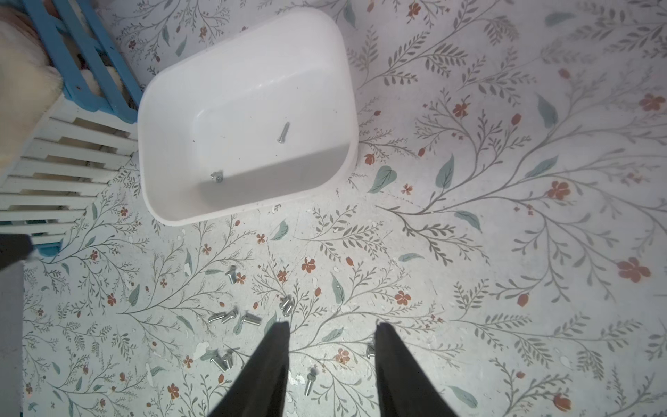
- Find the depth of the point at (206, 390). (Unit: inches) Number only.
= 11.9
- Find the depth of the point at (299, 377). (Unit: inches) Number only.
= 10.5
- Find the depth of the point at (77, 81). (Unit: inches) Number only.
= 10.3
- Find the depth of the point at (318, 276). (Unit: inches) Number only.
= 10.4
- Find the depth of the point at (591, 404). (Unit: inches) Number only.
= 7.5
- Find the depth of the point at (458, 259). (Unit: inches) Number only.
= 8.8
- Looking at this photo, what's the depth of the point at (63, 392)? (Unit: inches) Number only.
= 15.0
